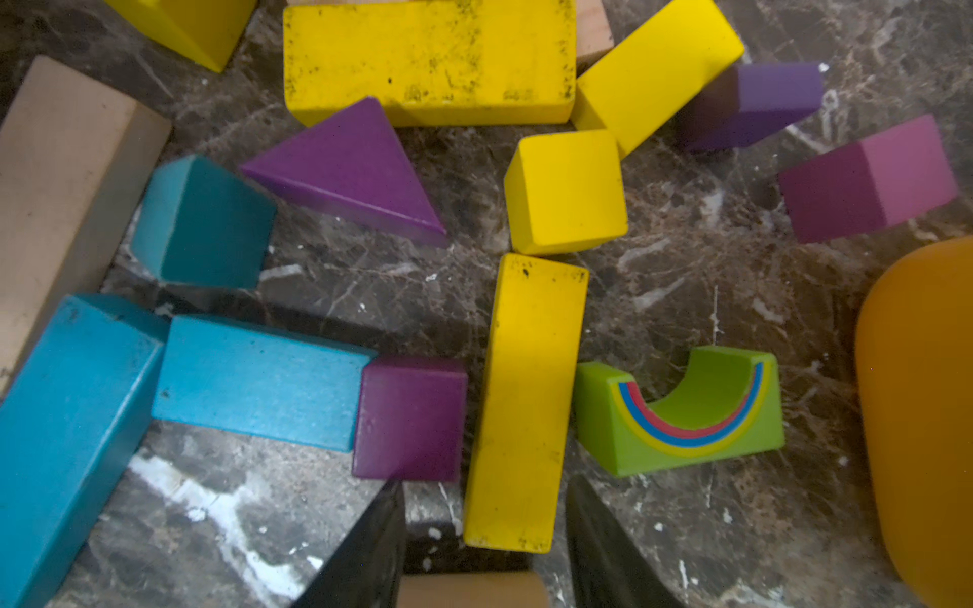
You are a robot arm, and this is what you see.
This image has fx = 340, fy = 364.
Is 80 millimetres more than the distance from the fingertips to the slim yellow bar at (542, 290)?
yes

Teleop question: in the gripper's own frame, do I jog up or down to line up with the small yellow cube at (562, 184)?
up

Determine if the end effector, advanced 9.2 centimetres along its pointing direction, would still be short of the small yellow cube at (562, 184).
no

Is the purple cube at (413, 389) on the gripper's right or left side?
left

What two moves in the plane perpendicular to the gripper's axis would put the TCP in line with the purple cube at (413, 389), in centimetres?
left by 2.0 centimetres / up by 2.5 centimetres

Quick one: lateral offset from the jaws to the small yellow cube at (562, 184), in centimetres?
right by 2.2 centimetres

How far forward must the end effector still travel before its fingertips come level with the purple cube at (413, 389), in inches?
0.5 inches

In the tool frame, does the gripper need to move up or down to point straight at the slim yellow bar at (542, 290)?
up

